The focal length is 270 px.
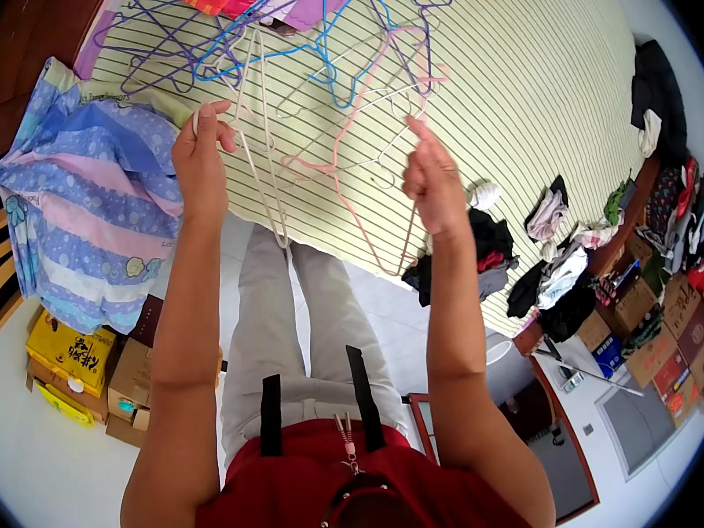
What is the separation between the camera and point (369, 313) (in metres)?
1.456

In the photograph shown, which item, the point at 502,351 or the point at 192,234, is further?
the point at 502,351

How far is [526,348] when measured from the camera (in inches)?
47.60

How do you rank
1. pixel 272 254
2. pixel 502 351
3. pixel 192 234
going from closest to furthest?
pixel 192 234
pixel 272 254
pixel 502 351

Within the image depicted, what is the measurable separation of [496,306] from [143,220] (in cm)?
131.9

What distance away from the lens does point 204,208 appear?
0.236m

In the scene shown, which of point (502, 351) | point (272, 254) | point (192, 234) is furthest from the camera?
point (502, 351)

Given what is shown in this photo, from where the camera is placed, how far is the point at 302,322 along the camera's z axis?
0.669 metres

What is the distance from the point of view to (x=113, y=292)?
0.470 m

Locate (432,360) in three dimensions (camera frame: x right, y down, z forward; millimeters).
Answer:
(117, 140, 361)

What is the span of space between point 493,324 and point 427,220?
1083 mm

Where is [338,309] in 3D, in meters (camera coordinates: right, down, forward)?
(-0.031, 0.107, 0.635)

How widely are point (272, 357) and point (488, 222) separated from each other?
0.679 metres

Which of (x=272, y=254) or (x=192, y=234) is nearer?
(x=192, y=234)

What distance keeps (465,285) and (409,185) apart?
0.480 ft

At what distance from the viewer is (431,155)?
29.0cm

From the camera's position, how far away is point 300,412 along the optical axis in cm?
38.1

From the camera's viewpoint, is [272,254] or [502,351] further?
[502,351]

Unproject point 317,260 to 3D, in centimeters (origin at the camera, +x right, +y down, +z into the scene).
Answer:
(-9.9, -1.1, 78.4)

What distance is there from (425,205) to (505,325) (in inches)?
46.06

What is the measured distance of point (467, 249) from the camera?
12.56 inches

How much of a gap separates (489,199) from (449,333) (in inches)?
19.58

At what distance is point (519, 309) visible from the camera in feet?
3.520
